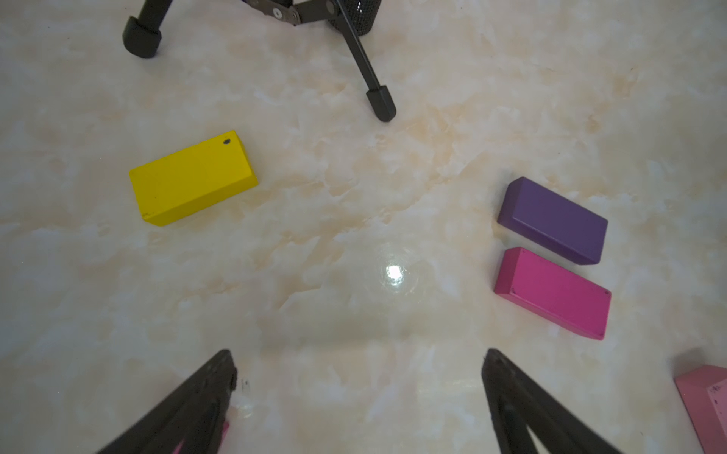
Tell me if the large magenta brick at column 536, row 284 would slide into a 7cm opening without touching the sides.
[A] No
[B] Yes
[B] Yes
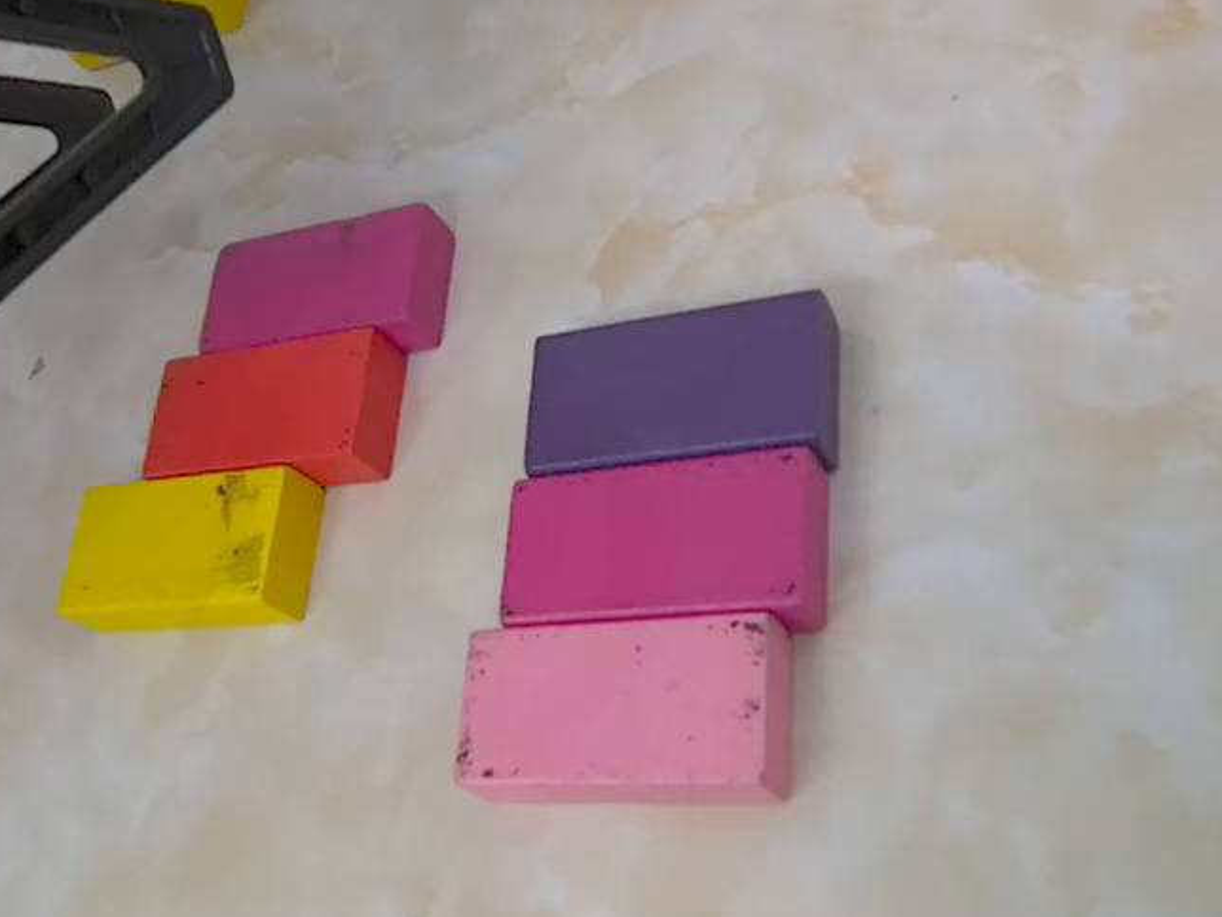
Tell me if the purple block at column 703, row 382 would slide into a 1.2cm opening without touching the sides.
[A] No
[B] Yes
[A] No
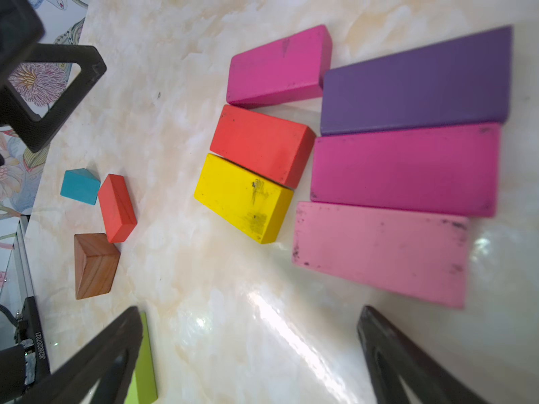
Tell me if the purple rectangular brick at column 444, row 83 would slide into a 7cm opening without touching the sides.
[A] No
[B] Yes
[B] Yes
